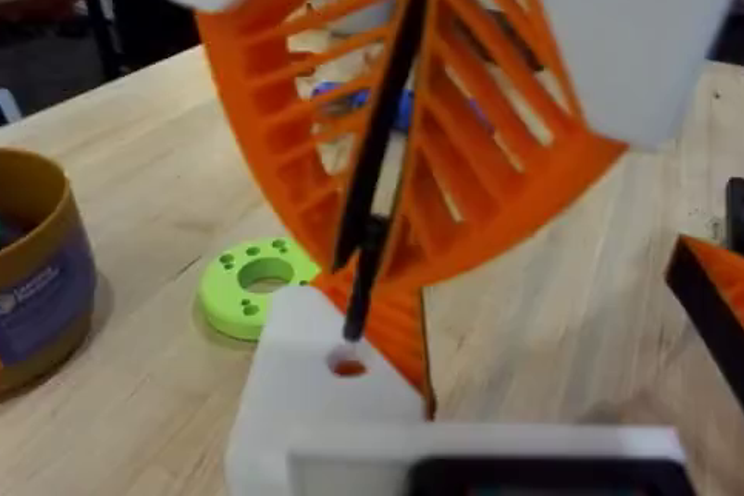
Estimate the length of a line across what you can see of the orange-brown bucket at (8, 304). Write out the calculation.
Actual span ≈ 14.8 cm
Edges: (11, 150), (11, 388)
Apparent span = 388 − 150 = 238 px
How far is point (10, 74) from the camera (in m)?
2.906
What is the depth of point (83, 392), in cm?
33.0
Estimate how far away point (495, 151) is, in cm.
11.7
